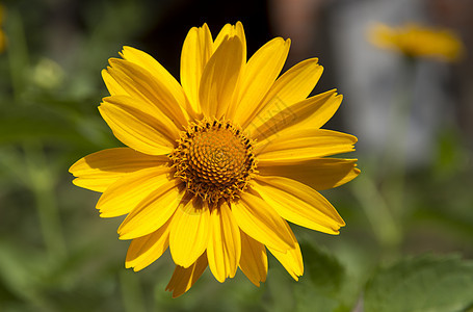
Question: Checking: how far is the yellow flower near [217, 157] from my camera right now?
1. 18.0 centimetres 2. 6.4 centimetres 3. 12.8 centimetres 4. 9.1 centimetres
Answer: 1

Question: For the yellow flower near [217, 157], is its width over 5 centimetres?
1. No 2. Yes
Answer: 2

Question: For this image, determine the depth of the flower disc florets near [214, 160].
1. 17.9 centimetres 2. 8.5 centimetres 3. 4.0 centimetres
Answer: 1

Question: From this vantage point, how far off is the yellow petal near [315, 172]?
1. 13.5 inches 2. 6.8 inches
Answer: 2

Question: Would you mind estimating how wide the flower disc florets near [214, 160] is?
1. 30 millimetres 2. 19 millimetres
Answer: 2

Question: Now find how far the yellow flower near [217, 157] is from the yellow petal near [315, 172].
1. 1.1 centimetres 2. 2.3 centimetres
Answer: 2

